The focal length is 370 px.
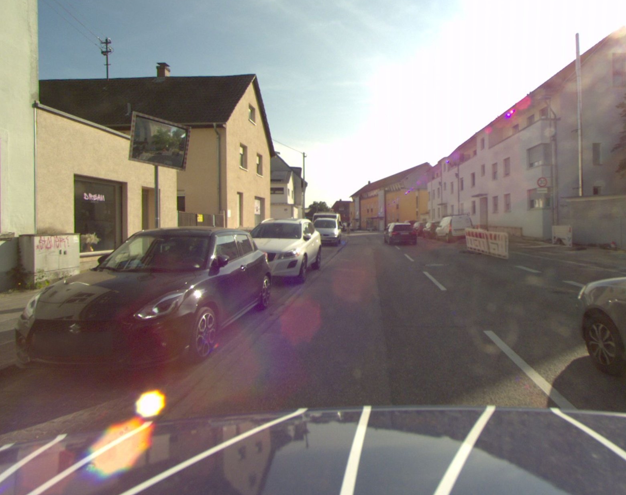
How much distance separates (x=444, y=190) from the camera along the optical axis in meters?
45.4

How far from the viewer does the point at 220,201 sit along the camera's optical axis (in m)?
18.6

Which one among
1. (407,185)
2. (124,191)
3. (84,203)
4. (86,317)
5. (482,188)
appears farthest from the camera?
(407,185)

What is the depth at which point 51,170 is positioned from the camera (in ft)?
30.0

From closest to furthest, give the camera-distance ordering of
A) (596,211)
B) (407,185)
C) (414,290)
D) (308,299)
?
(308,299) → (414,290) → (596,211) → (407,185)

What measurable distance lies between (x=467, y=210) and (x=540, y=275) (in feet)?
89.6

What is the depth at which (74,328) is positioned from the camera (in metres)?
3.77

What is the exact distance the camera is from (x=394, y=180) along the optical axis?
7467cm

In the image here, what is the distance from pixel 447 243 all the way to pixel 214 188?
14987 mm

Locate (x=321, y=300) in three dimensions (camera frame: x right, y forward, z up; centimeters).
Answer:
(25, 806, -114)

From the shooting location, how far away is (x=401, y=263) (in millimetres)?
14495

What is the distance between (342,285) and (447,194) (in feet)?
125

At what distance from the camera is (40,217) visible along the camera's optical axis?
8.97 meters

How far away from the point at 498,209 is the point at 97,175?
89.7ft

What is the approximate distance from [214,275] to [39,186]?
6.26m

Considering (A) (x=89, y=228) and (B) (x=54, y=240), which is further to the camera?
(A) (x=89, y=228)

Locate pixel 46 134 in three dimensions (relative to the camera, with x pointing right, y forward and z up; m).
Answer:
(-5.81, 8.99, 2.53)

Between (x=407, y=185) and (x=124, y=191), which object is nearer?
(x=124, y=191)

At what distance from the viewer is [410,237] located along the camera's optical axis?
21.0 meters

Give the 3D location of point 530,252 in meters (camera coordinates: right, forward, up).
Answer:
(9.48, 14.67, -0.22)

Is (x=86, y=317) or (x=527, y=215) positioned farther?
(x=527, y=215)

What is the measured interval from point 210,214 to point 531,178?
1989 cm

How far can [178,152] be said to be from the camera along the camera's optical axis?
310 inches
